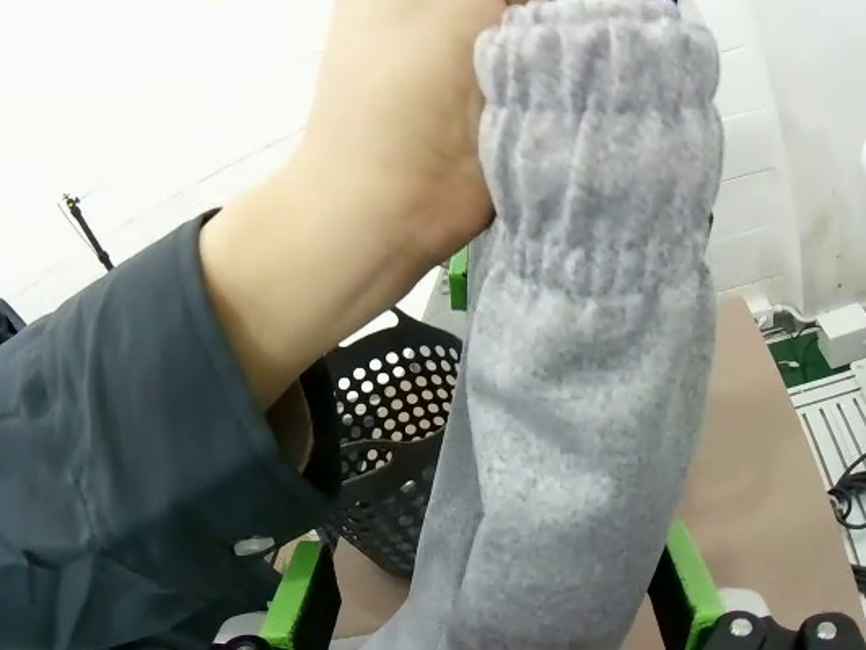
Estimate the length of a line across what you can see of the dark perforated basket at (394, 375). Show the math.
Actual span ≈ 26.2 cm
Opposite edges: (351, 541), (405, 315)
Span in the image = √((405 − 351)² + (541 − 315)²) = 232 px
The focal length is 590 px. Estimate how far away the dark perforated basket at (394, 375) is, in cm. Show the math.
Distance = focal length × actual span ÷ span in the image = 590 × 26.2 ÷ 232 = 66.6 cm
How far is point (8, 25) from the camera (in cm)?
150.9
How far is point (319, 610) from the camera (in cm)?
11.5
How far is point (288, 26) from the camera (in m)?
1.518
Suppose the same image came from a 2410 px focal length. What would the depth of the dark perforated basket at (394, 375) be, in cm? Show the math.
Distance = focal length × actual span ÷ span in the image = 2410 × 26.2 ÷ 232 = 272.2 cm
